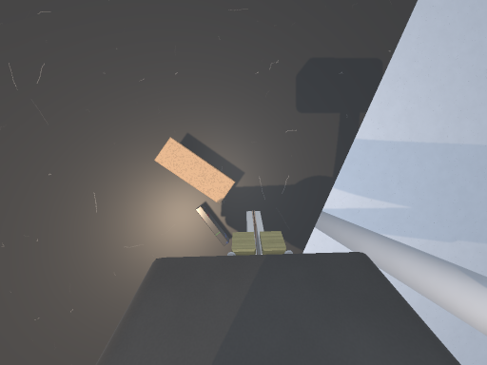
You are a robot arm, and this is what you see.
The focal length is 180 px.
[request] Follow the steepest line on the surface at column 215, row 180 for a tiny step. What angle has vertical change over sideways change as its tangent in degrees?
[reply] 0 degrees
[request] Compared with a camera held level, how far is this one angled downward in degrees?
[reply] 86 degrees
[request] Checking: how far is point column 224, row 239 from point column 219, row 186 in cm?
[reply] 7 centimeters
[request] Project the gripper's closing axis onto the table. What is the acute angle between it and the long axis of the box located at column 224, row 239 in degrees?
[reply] 55 degrees
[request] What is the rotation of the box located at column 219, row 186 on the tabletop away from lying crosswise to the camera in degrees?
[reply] 35 degrees
